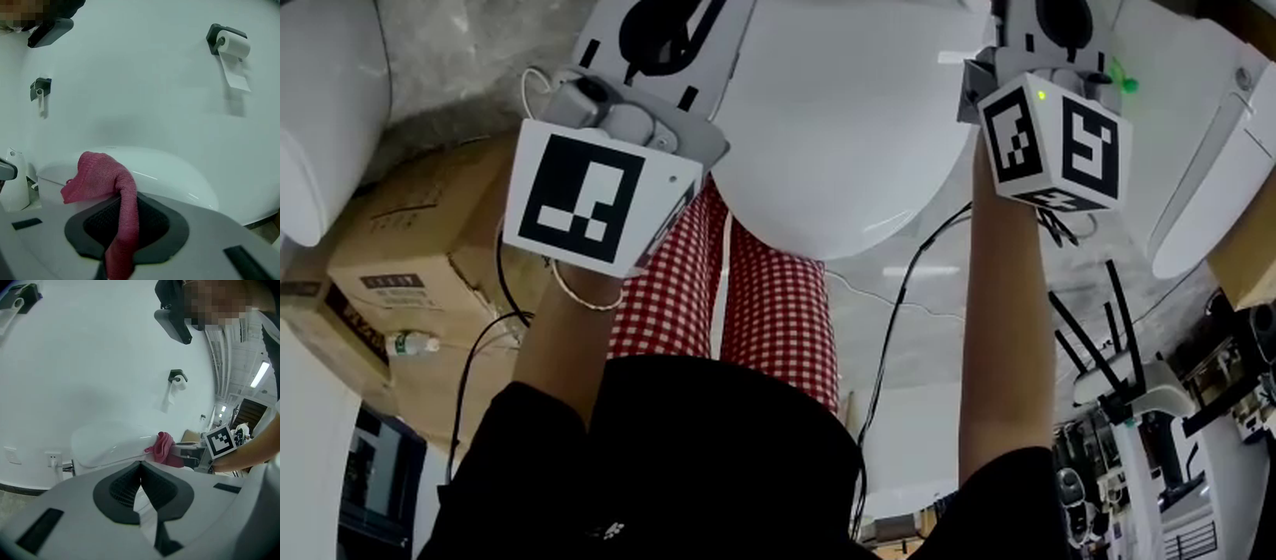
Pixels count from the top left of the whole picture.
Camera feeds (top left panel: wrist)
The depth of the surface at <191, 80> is 31.7 cm.
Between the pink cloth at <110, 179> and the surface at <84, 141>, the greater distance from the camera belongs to the surface at <84, 141>.
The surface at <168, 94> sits 34.4 cm from the camera.
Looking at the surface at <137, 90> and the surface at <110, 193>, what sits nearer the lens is the surface at <110, 193>.
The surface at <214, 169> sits 34.1 cm from the camera.
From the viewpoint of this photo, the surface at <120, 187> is 9.2 cm away.
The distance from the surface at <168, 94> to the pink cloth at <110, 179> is 35.8 cm.
